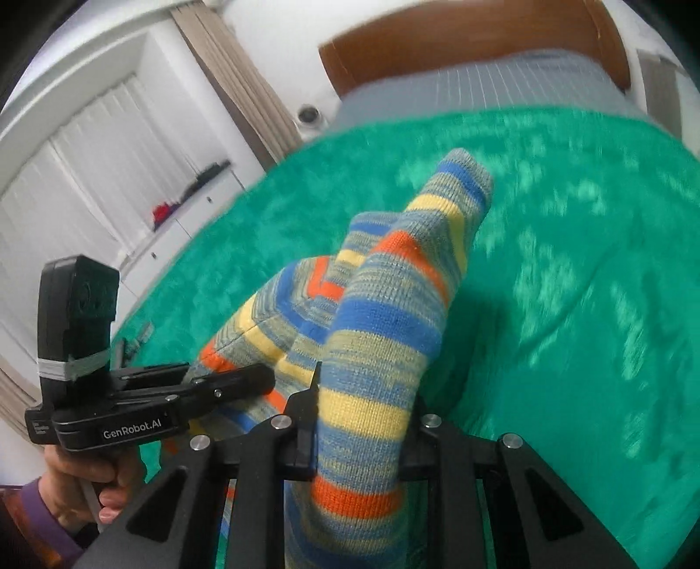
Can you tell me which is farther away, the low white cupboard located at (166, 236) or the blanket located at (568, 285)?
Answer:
The low white cupboard lies farther out.
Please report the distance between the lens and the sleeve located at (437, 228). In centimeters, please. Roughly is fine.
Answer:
Looks like 10 centimeters.
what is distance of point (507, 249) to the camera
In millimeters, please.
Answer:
I'd say 223 millimeters.
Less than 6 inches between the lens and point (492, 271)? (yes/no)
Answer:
No.
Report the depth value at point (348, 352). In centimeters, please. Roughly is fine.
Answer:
Point (348, 352) sits about 9 centimeters away.
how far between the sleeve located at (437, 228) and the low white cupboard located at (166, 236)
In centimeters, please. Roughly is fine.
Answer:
~201 centimeters
